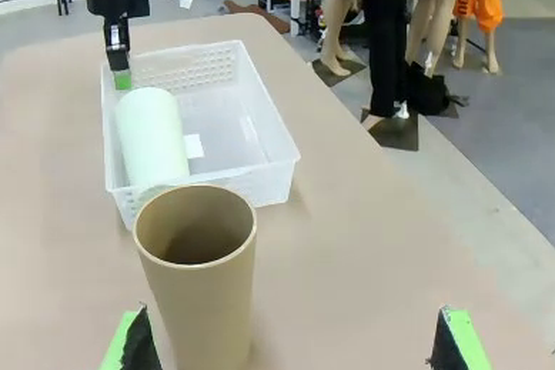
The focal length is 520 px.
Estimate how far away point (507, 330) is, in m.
0.47
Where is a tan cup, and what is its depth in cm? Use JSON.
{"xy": [196, 295], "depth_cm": 33.7}
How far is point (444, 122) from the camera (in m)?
2.47
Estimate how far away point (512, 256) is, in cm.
173.6
